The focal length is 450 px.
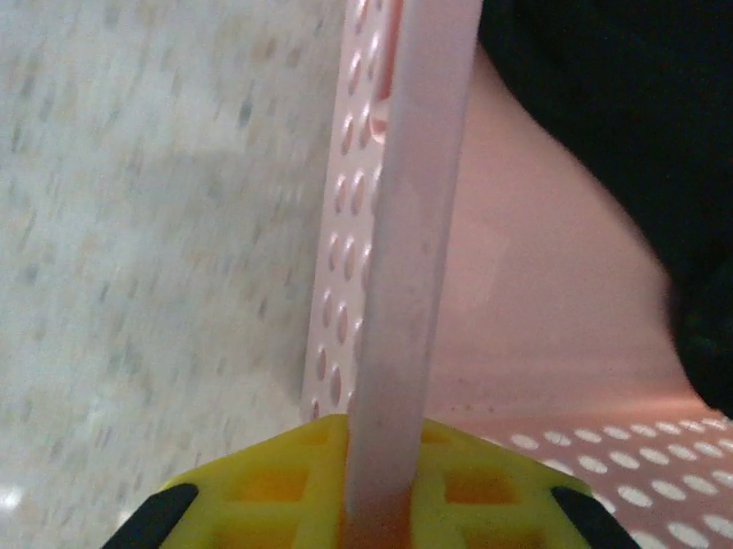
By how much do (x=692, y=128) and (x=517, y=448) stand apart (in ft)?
0.425

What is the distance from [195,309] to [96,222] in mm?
34

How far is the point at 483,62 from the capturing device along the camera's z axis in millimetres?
142

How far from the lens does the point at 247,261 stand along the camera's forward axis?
13.2 centimetres

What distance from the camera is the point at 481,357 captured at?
0.159 meters

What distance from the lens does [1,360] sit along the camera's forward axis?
0.114m

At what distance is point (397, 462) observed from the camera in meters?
0.060

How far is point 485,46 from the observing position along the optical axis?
140mm

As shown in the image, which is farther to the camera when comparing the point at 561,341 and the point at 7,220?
the point at 561,341

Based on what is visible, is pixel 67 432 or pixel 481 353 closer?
pixel 67 432

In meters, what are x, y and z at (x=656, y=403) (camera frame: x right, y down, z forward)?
(0.129, 0.057, 0.196)

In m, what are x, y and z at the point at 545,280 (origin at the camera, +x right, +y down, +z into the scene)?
(0.067, 0.003, 0.166)

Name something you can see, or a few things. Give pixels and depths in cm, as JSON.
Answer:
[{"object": "basket", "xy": [407, 229], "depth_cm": 5.6}]

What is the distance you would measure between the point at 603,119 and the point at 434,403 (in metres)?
0.116

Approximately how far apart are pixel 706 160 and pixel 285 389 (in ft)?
0.566

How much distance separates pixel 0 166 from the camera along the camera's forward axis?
0.353 feet

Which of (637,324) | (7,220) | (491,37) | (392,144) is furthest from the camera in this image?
(637,324)

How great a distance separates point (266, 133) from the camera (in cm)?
12.8
